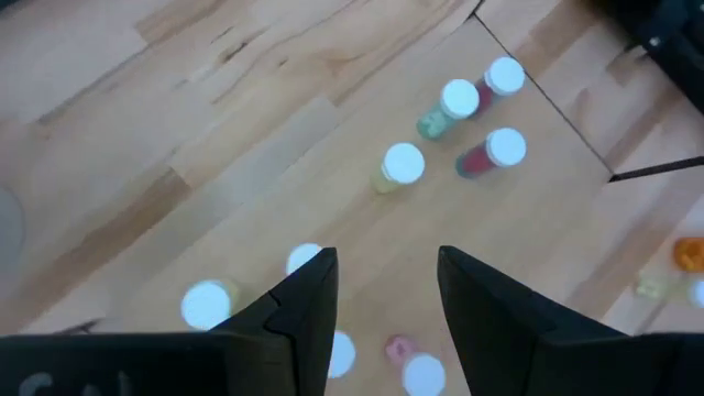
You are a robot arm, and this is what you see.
> 0.5 inches of clearance, enough for the white cap at pixel 460,94?
No
> The white-capped yellow bottle at pixel 402,168 from the white cap at pixel 460,94, distance, in inches? No need to be exact.
3
